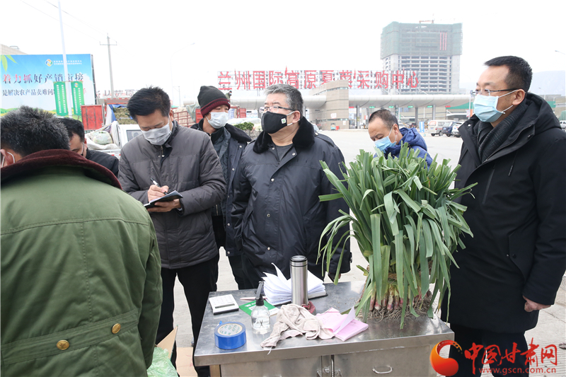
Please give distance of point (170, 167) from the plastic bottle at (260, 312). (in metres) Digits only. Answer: 0.91
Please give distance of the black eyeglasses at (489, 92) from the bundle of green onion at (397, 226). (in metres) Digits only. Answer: 0.70
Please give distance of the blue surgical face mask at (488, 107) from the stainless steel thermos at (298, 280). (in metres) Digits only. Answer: 0.97
